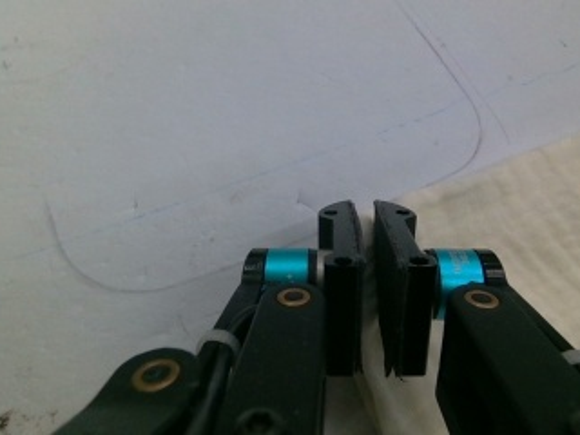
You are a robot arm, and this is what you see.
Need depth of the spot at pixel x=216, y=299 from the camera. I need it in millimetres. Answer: 109 millimetres
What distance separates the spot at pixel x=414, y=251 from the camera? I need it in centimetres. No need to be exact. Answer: 8 centimetres
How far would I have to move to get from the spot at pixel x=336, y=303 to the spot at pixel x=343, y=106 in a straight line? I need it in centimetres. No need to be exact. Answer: 9 centimetres
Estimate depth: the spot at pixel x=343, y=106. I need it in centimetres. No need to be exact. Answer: 14 centimetres
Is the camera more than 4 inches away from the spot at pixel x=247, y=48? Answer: Yes
